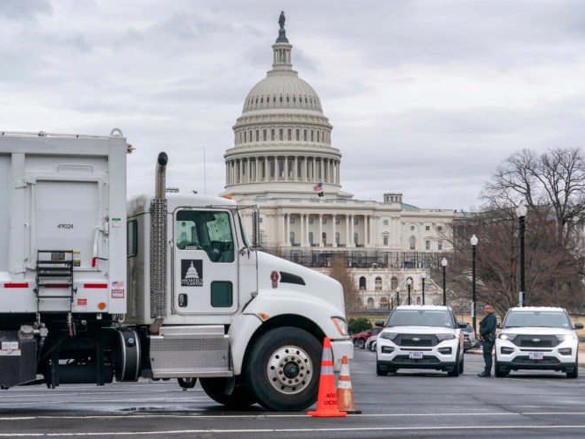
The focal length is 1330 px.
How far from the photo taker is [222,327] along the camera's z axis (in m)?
17.0

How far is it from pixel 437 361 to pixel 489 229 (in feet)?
161

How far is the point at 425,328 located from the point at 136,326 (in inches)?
535

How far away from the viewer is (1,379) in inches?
626

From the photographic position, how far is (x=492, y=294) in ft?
250

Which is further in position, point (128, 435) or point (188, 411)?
point (188, 411)

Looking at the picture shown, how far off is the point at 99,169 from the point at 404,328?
14542mm

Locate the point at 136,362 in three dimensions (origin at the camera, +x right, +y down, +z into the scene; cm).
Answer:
(-194, 179, 1656)

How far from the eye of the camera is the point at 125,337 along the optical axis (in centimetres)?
1658

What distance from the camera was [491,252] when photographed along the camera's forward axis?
74653mm

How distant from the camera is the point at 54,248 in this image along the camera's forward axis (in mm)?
16292

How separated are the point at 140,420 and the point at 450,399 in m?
6.10

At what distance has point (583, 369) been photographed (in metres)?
35.3

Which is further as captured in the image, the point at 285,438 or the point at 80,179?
the point at 80,179

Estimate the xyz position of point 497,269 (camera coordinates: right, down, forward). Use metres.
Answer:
(11.48, 2.81, 74.28)

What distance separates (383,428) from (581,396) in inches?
307

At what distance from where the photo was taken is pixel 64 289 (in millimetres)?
16276

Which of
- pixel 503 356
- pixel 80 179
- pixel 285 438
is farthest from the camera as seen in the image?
pixel 503 356

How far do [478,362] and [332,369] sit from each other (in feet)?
82.5

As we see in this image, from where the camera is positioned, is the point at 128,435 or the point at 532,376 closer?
the point at 128,435

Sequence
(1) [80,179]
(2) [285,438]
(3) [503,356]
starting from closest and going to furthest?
(2) [285,438] → (1) [80,179] → (3) [503,356]

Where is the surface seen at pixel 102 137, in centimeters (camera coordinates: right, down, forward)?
(-238, -102, 1663)

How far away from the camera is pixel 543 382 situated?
27564 mm
